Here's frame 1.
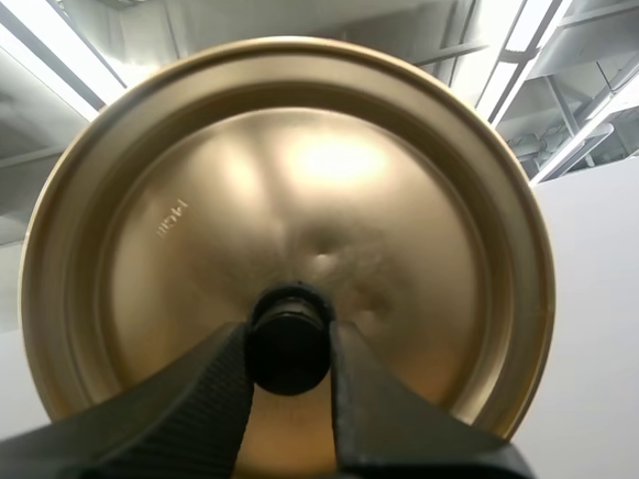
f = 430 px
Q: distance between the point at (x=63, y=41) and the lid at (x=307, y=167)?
~191.0 cm
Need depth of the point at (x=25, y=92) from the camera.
~205.5 cm
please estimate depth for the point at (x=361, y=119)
~15.5 cm
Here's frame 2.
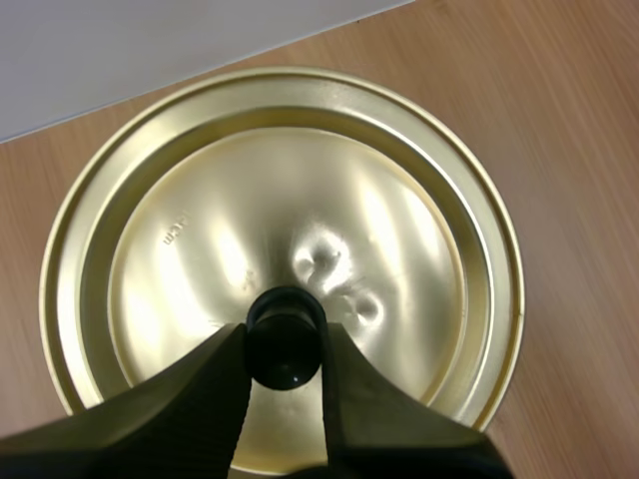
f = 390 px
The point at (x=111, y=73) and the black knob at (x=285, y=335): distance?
~27.0 cm
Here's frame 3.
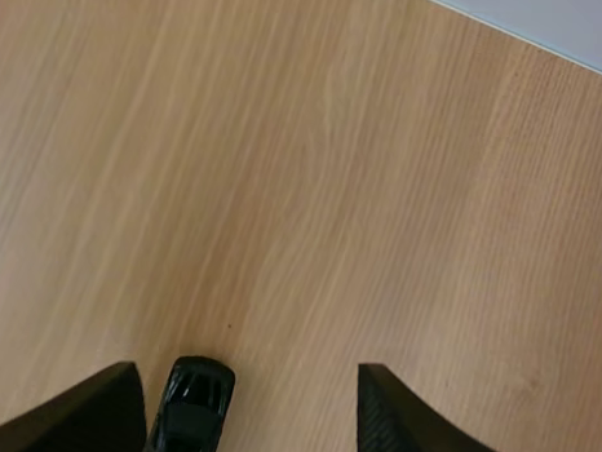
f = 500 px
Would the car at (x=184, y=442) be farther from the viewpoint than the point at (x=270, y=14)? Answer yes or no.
no
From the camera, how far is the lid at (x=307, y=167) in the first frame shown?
~15.4 cm
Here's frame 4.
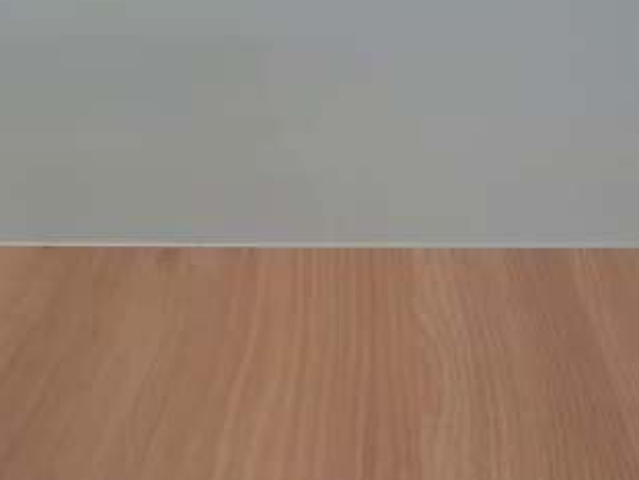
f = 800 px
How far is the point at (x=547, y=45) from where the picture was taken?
~37.4 cm
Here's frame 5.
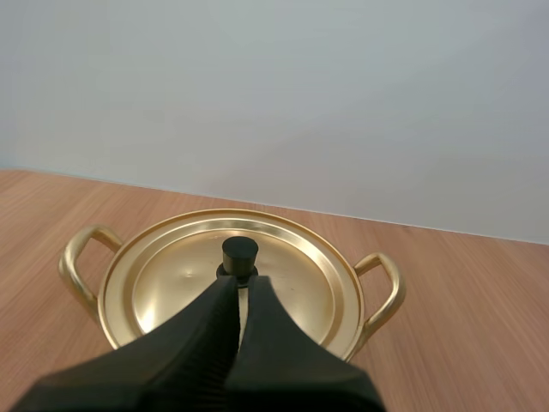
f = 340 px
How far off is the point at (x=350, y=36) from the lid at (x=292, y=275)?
~24.9 cm
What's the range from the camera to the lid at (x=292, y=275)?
~23.9 cm
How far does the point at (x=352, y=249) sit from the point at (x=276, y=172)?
~13.3 cm
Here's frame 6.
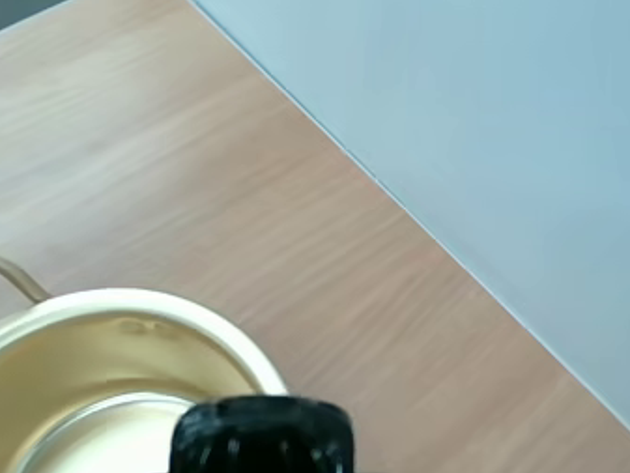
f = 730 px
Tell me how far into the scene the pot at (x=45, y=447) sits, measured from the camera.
~33.5 cm
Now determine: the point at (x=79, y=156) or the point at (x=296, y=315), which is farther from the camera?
the point at (x=79, y=156)
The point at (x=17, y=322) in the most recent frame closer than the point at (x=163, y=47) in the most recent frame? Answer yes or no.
yes
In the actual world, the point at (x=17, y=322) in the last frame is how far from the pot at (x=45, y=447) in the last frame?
~6.6 cm
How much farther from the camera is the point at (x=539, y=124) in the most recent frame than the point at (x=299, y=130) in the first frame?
14.1 cm
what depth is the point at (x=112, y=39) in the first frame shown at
~213.0 cm
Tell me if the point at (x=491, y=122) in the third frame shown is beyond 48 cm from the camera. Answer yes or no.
no
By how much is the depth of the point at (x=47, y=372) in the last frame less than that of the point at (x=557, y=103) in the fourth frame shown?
6.6 cm
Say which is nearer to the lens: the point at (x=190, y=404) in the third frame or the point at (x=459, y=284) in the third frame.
the point at (x=190, y=404) in the third frame
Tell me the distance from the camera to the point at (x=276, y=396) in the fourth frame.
~33.2 cm
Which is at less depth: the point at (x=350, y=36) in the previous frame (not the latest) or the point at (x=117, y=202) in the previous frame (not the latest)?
the point at (x=350, y=36) in the previous frame (not the latest)
